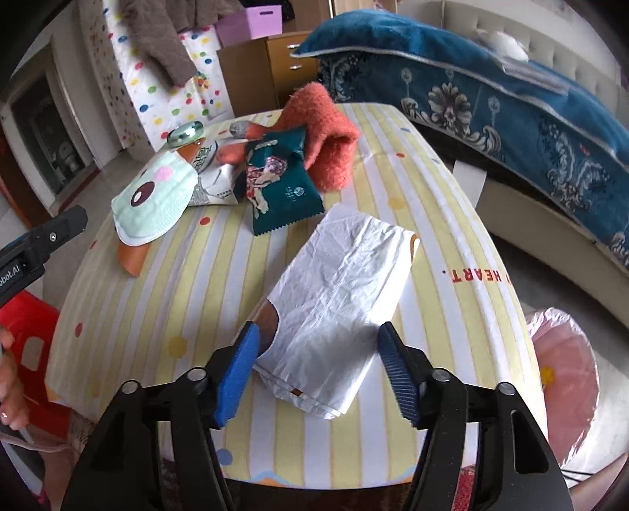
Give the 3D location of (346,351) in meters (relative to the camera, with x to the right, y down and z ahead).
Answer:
(0.014, 0.041, 0.113)

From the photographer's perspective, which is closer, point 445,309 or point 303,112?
point 445,309

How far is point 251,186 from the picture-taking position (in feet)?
0.540

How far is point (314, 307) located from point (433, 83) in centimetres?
48.0

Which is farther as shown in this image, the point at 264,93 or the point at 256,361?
the point at 264,93

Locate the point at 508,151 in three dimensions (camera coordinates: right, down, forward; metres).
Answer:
(0.377, -0.229, 0.328)

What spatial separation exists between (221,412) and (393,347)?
0.232ft

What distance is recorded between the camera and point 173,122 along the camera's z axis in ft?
3.414

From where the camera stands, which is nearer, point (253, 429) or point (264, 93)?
point (253, 429)

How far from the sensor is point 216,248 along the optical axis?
173 millimetres

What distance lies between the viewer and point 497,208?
455mm

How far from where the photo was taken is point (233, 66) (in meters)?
1.019

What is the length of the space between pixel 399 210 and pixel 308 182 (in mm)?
74

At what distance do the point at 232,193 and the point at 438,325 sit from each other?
18.2 cm

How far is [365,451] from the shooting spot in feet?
0.294

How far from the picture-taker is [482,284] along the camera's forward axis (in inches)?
5.29

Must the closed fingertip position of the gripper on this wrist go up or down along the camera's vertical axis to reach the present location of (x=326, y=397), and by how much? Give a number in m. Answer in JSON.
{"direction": "down", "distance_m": 0.025}

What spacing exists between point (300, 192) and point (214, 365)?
0.392 feet

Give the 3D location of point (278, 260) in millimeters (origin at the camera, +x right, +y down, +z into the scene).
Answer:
(-26, -5, 161)

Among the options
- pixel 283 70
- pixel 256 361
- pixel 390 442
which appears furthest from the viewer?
pixel 283 70

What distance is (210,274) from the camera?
15.9 centimetres

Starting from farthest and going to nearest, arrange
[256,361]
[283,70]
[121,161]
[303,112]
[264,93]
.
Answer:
1. [121,161]
2. [264,93]
3. [283,70]
4. [303,112]
5. [256,361]

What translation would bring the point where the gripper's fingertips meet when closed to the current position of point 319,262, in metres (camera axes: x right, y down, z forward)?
(0.000, -0.039, 0.014)

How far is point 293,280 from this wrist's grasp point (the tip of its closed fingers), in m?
0.034

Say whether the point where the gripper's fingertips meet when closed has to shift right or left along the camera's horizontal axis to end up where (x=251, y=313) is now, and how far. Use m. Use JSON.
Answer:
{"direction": "left", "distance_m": 0.040}

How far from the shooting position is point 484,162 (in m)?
0.396

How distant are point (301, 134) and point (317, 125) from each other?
0.042ft
